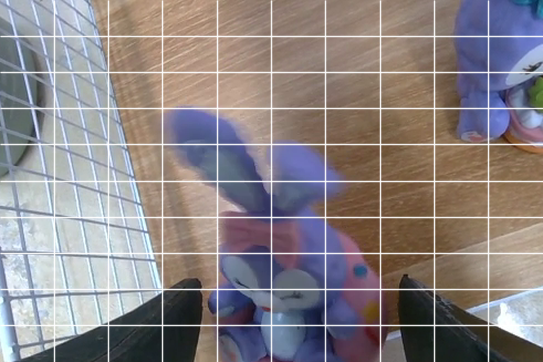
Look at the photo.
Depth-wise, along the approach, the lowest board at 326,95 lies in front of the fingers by 3 in.
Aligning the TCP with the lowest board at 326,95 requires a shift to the right.
